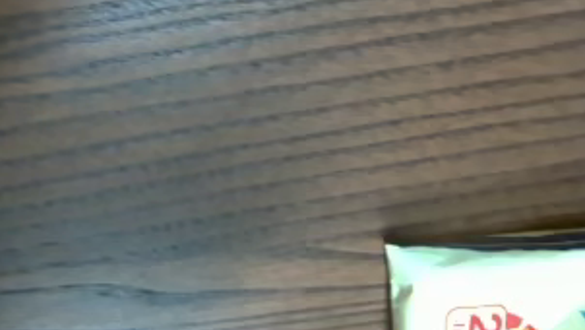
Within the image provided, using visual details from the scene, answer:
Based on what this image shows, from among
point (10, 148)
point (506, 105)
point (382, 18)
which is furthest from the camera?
point (506, 105)

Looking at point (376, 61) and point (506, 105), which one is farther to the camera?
point (506, 105)

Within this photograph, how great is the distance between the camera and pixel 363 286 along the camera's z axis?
0.687 feet

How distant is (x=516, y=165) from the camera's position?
0.216 m

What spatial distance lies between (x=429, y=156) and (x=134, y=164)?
92 millimetres

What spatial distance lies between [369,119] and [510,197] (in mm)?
64

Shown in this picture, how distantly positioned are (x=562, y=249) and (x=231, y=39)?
0.434ft

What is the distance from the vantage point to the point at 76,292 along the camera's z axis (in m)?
0.174

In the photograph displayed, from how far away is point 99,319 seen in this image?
0.588 ft

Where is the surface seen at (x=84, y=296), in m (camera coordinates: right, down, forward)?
(-0.060, 0.038, 0.175)

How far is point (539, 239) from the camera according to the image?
223 millimetres

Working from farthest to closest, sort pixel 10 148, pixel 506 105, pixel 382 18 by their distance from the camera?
pixel 506 105
pixel 382 18
pixel 10 148

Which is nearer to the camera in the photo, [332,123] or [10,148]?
[10,148]

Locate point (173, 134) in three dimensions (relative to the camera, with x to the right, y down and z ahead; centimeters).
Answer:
(-3.3, -0.8, 17.0)

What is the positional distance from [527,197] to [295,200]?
0.086m

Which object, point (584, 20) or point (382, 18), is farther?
point (584, 20)

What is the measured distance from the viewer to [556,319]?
0.217 metres

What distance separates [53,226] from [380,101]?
0.100 meters

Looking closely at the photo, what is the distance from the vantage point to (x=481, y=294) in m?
0.212

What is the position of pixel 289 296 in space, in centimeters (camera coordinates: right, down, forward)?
(-0.1, 4.2, 20.0)

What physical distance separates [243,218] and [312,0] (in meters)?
0.064

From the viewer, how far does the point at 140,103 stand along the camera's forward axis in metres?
0.165

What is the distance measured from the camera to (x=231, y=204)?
183mm
